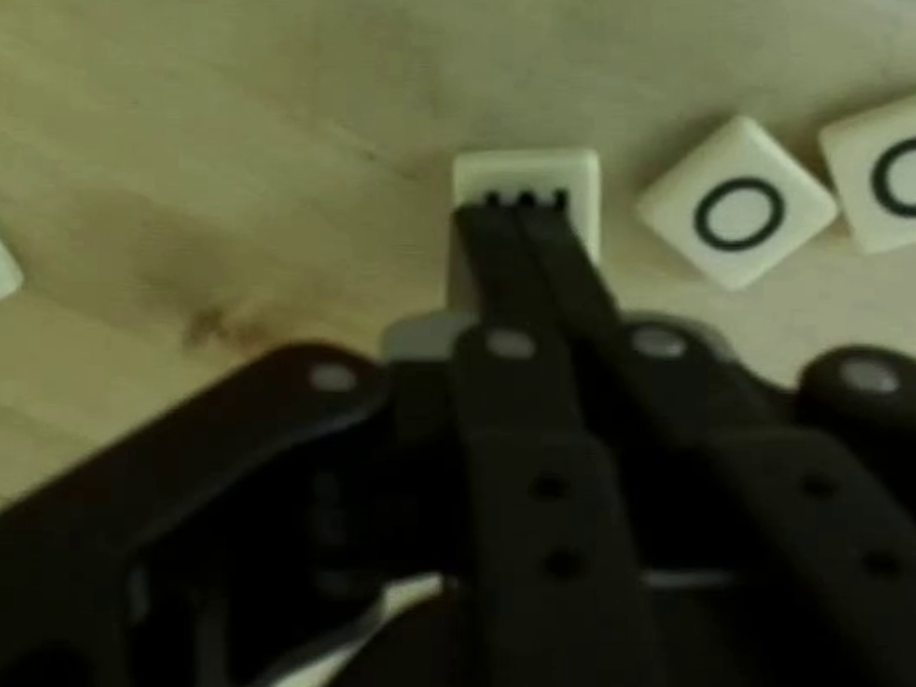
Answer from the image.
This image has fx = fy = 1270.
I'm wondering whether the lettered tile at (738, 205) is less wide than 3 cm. Yes
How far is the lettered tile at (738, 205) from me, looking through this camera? 168 mm
